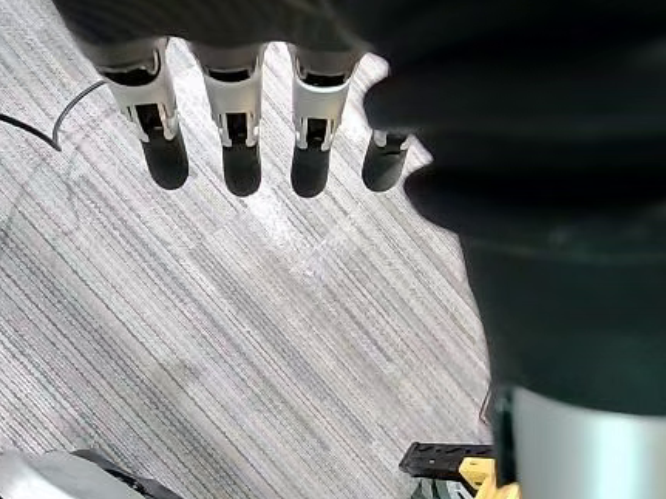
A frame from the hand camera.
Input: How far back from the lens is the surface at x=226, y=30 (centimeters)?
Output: About 7.7 centimeters from the camera.
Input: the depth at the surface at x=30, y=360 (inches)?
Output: About 19.3 inches from the camera.
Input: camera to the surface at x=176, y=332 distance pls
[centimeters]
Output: 57.3 centimeters or so.
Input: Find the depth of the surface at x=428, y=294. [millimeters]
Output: Roughly 803 millimeters.
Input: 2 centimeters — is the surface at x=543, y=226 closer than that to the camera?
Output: no
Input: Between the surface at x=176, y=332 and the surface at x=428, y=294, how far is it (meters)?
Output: Estimated: 0.428 meters.
